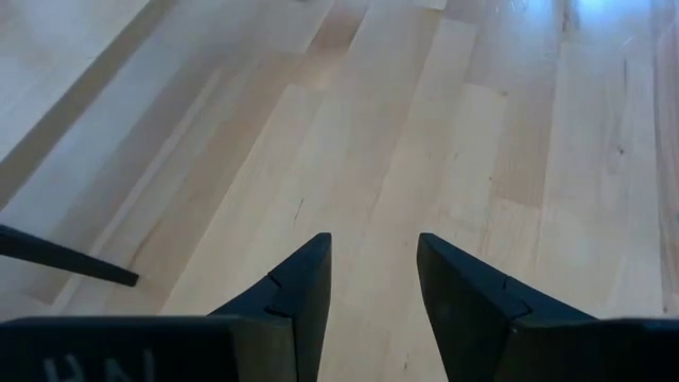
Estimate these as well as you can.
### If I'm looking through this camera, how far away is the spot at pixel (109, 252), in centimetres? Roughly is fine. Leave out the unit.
31

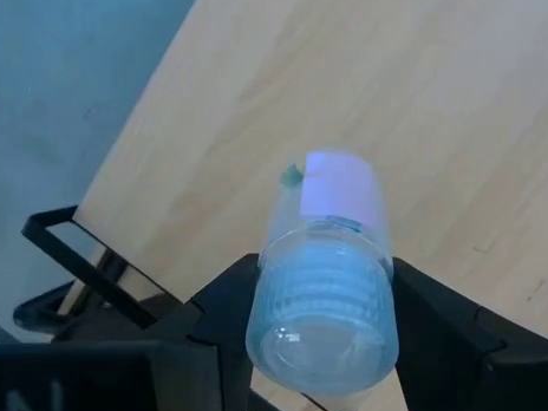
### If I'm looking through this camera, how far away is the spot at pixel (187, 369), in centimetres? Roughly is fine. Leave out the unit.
4

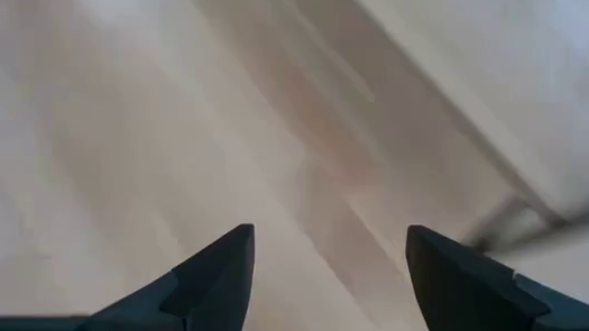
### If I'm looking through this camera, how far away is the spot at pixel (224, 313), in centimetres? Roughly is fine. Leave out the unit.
7

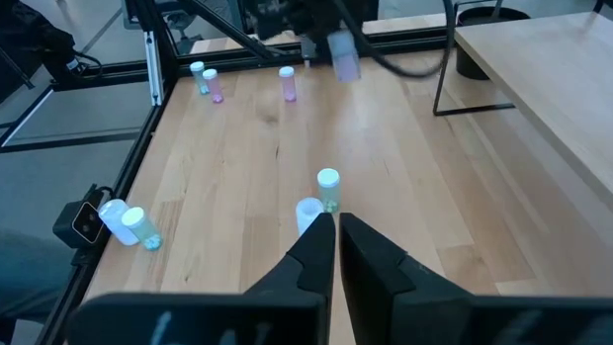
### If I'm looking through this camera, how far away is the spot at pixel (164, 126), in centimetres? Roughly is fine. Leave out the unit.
61

